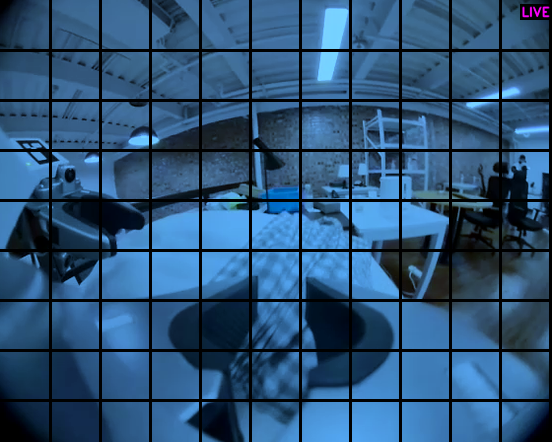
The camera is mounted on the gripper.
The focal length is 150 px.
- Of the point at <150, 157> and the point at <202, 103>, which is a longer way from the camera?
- The point at <150, 157>
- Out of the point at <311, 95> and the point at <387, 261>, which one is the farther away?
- The point at <311, 95>
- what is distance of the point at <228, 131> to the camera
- ~2.81 meters
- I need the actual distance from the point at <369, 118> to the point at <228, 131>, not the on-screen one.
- ~2.95 meters
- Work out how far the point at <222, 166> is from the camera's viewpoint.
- ~3.05 meters
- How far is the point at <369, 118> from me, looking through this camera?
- ~2.23 meters
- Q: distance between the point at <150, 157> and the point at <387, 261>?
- ~5.80 meters
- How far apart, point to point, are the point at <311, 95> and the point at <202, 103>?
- ~2.55 meters
